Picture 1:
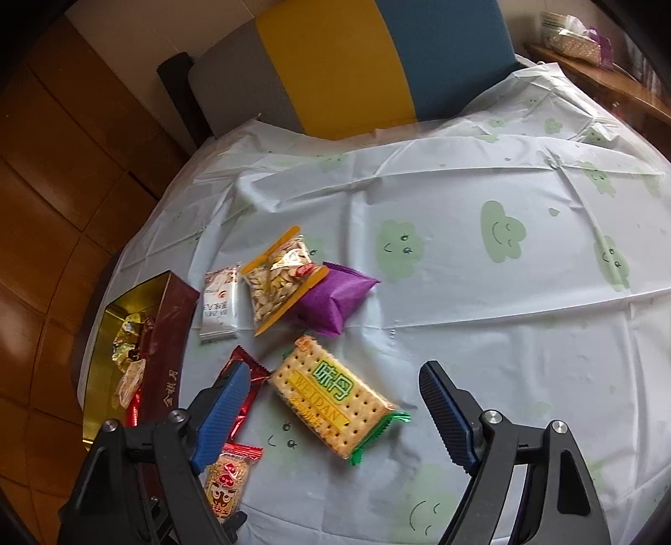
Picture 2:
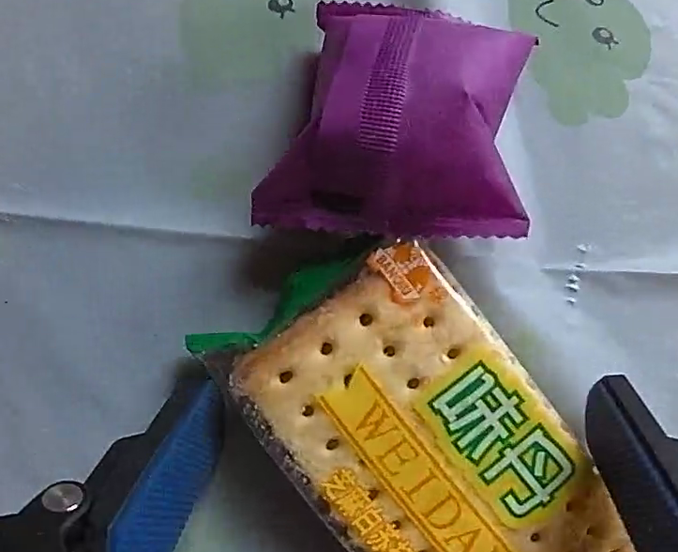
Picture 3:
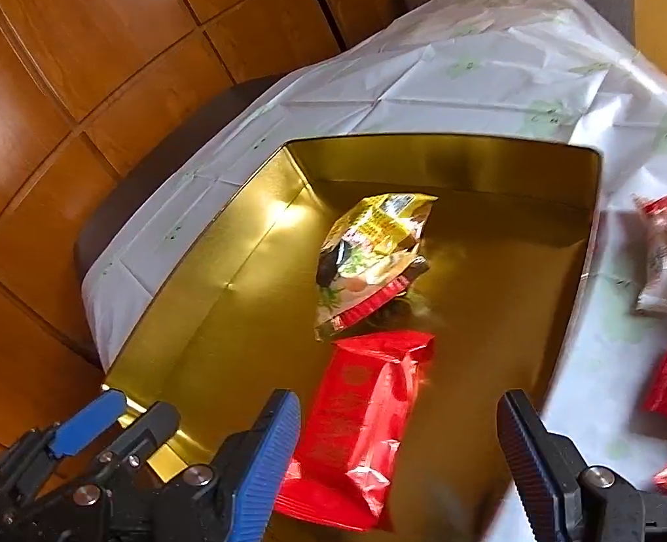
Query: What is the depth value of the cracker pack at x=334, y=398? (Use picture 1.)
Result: Maybe 6.4 inches.
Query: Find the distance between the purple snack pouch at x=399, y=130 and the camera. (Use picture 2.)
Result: Depth: 4.2 inches.
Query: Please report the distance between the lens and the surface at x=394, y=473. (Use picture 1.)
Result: Close to 5.4 inches.
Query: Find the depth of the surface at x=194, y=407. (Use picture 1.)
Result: Somewhere near 2.9 inches.
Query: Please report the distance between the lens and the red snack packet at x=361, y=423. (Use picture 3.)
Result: I'd say 7.4 inches.
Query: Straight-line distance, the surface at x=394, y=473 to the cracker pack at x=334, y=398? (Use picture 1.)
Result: Roughly 2.7 inches.
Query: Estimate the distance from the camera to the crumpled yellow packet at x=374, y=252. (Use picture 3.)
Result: 9.3 inches, roughly.
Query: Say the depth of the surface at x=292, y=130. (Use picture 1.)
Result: I'd say 29.8 inches.
